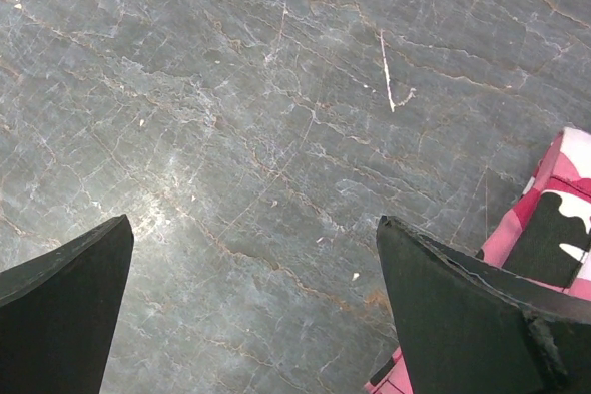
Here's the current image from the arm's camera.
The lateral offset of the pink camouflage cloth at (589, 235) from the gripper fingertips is 17.5 cm to the right.
